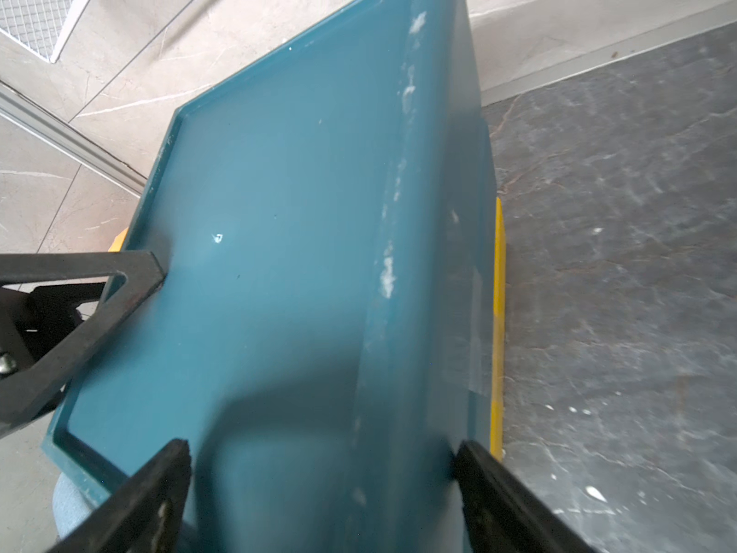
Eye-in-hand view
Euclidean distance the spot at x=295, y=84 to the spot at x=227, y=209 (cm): 6.4
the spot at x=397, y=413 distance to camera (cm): 6.7
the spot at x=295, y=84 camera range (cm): 14.3
